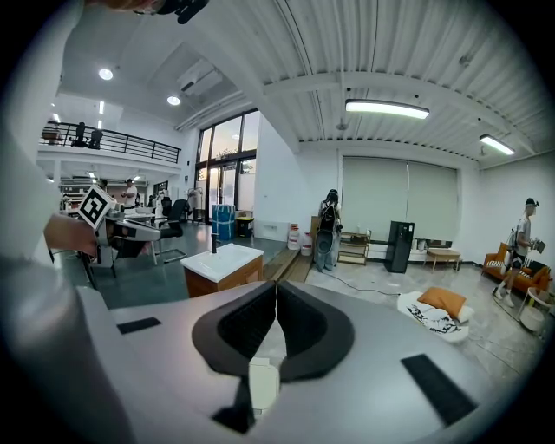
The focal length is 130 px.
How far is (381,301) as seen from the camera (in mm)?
1355

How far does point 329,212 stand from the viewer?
2.254 meters

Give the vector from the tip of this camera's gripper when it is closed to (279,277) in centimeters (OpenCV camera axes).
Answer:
(2.8, 81.0, 172.2)

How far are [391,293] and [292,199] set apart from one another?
2881 mm

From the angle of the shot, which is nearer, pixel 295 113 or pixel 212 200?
pixel 295 113

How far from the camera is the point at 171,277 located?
4.293 ft

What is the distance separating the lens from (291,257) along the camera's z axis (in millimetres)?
2583

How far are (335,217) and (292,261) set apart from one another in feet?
3.754

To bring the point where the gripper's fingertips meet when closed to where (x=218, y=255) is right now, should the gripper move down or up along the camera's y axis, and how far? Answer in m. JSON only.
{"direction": "down", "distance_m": 0.259}

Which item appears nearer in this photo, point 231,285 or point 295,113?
point 231,285

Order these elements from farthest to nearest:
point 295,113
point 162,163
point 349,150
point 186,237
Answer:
point 162,163 → point 186,237 → point 349,150 → point 295,113

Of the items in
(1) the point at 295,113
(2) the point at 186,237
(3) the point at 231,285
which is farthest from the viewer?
(2) the point at 186,237

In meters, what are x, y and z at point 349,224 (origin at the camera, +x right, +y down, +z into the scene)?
(1.774, 0.125, 3.015)

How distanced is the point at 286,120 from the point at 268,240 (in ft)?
9.346

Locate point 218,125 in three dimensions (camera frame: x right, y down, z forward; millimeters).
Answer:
(-2661, -4218, 4872)

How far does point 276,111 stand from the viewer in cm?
177.9

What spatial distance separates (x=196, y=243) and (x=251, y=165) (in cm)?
299.3

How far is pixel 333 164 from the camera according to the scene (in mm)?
2990

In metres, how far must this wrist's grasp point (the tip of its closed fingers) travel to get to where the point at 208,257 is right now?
1.057

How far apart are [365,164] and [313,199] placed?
5.279 feet

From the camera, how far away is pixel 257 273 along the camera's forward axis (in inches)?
45.76

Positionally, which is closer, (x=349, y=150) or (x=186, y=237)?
(x=349, y=150)

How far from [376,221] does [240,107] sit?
19.153 ft

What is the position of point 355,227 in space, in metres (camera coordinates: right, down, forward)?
(1.896, 0.211, 2.969)

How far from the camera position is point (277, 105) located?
1741 mm

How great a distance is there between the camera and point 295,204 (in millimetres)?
3398

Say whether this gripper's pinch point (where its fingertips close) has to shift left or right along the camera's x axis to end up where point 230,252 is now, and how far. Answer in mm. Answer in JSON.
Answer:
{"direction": "left", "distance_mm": 430}
